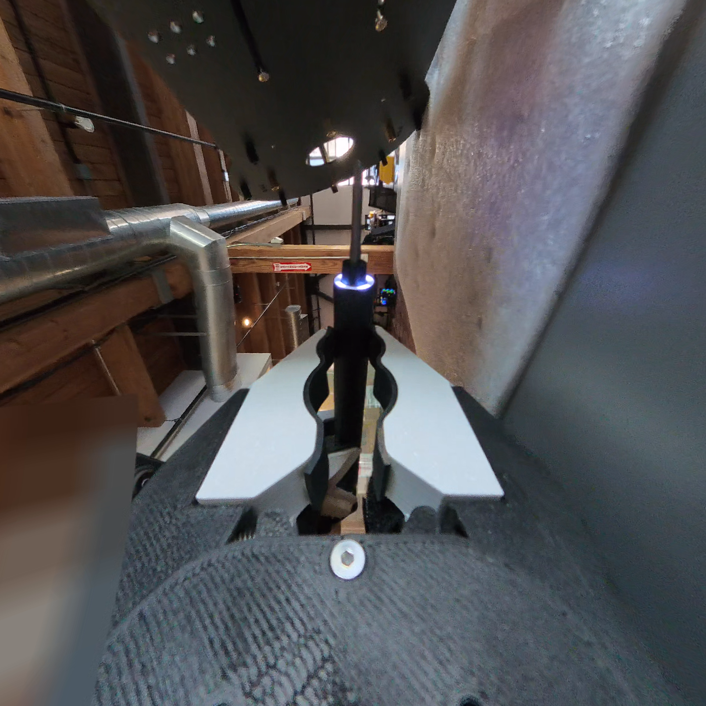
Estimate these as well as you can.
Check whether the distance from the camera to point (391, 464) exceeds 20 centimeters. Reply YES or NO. NO
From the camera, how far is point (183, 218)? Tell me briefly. Close to 270 centimeters.
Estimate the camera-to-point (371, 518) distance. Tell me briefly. Roughly 19 centimeters from the viewpoint.
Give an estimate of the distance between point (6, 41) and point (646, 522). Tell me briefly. It's about 318 centimeters.
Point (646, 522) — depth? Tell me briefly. Roughly 5 centimeters.
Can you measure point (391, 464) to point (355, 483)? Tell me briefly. That's roughly 15 centimeters.
